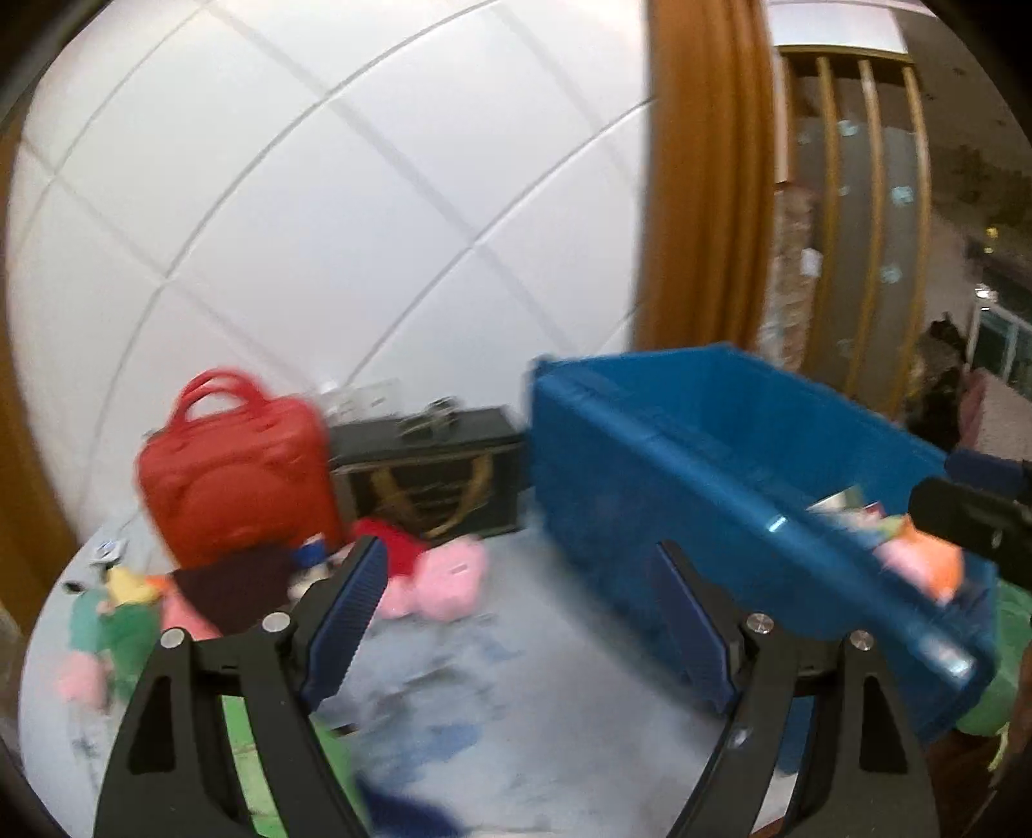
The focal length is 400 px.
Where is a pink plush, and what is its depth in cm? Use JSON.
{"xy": [449, 571], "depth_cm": 45.3}
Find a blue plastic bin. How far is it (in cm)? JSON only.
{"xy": [772, 440], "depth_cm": 54.9}
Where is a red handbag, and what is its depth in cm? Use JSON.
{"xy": [238, 478], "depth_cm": 39.7}
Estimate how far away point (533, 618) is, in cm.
47.3
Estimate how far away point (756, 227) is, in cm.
85.7
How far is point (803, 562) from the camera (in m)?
0.195
